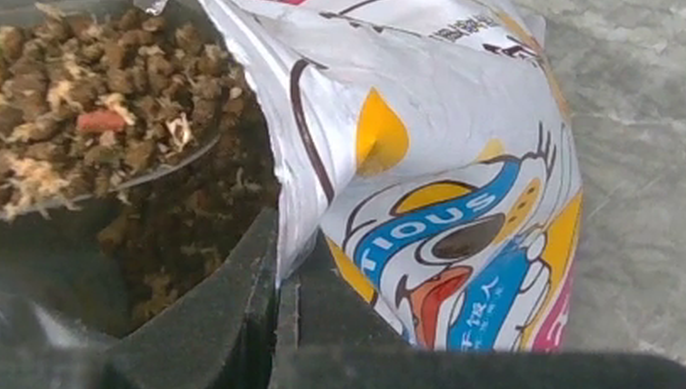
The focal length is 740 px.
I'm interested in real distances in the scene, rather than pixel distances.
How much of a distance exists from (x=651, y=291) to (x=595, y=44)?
0.14 m

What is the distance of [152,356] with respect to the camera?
78 millimetres

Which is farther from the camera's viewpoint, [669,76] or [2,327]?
[669,76]

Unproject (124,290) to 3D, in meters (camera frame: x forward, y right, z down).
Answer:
(0.208, -0.062, 0.027)

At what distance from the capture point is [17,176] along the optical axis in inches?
7.84

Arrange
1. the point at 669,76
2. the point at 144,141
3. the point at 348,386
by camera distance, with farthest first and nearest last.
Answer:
the point at 669,76, the point at 144,141, the point at 348,386

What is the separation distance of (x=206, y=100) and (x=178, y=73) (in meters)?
0.01

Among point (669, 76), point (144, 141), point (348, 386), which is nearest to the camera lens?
point (348, 386)

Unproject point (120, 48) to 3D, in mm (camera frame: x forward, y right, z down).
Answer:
(204, -63, -42)

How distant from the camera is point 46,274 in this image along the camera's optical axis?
20.4 cm

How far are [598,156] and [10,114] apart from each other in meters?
0.32

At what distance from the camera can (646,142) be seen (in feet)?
1.37

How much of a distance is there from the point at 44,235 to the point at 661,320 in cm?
33.3

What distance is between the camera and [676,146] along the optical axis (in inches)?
16.35

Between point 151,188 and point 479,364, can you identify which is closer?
point 479,364

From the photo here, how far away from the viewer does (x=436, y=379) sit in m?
0.03

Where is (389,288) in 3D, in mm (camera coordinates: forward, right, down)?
(186, 11, 23)

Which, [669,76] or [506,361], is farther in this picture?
[669,76]

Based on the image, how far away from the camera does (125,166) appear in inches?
7.83

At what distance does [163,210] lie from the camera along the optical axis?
206mm

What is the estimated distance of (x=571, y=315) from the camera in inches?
16.32

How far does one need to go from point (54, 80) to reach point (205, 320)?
0.14 m

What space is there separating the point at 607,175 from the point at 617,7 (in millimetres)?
98
